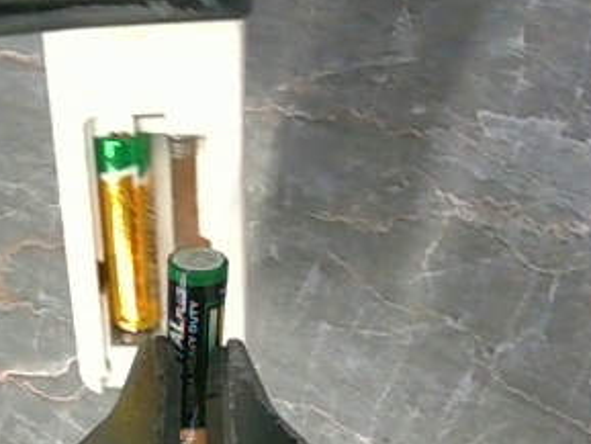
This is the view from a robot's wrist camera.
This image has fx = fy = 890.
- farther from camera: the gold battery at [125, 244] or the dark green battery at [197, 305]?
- That's the gold battery.
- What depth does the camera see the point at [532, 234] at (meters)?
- Looks like 0.220 m.
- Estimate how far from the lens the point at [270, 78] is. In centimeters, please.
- 23.4 cm, roughly.
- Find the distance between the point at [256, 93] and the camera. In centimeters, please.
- 23.5 cm from the camera.
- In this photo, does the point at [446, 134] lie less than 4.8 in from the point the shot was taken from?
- No.
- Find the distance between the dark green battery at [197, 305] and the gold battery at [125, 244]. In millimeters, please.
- That's roughly 40 mm.
